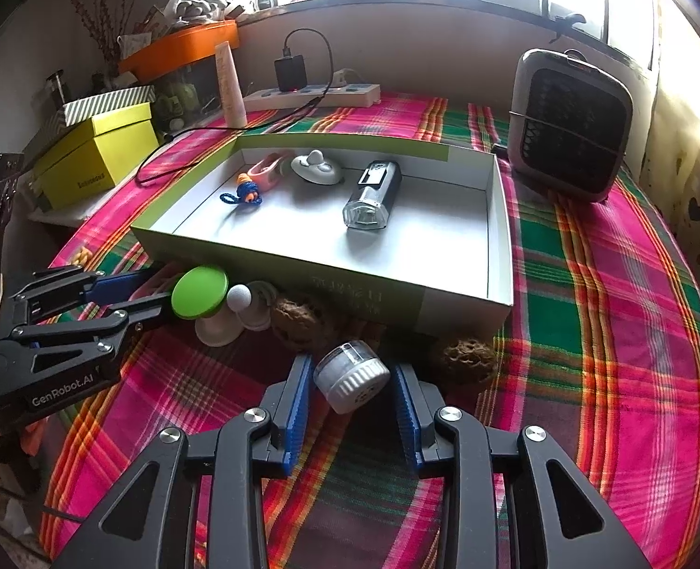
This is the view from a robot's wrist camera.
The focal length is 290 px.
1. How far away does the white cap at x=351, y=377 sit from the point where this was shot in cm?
10.1 centimetres
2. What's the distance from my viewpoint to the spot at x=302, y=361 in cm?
10.9 centimetres
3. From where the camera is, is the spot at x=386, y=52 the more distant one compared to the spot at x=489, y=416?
yep
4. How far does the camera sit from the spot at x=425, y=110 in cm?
36.3 centimetres
